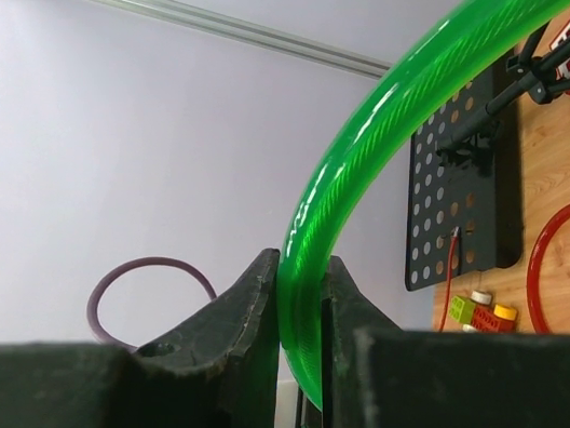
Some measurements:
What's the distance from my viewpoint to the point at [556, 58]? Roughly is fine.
48 centimeters
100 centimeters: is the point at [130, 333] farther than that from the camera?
no
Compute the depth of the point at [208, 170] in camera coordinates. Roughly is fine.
89 centimeters
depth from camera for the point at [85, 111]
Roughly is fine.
88 centimeters
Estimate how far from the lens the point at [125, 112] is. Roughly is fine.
89 centimeters
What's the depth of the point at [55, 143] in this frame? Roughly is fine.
86 centimeters
